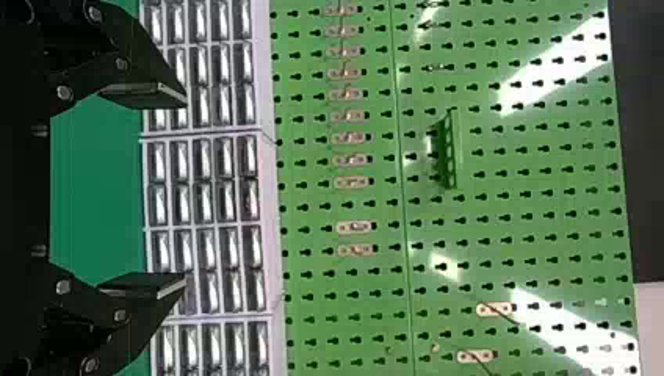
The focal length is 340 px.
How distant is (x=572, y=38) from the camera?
765 millimetres

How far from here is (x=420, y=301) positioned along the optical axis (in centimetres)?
74.5

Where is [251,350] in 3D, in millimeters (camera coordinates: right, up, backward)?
(-147, -284, -600)

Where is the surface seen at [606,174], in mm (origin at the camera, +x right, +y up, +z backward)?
(611, 37, -748)

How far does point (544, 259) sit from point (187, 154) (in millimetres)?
774

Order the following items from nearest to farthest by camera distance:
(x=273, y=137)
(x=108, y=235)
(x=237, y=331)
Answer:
(x=108, y=235), (x=237, y=331), (x=273, y=137)

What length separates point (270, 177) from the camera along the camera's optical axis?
0.693m

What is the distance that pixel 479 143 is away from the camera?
2.491ft

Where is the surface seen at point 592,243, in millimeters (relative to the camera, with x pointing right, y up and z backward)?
(575, -116, -741)

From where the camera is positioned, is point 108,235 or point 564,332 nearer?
point 108,235

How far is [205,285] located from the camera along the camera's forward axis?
60.8cm

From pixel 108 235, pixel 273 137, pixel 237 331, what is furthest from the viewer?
pixel 273 137

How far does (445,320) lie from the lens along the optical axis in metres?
0.742

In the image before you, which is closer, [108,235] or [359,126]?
[108,235]

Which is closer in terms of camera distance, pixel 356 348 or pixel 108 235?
pixel 108 235

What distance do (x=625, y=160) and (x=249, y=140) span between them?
2.937 feet

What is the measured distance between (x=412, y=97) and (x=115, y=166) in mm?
603

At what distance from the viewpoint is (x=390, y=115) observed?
772 millimetres

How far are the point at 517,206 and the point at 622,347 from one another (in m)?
0.379

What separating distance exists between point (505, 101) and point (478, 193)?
0.220 meters

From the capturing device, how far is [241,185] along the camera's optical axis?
605 mm

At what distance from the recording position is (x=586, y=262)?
739 millimetres

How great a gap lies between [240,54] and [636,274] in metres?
1.048
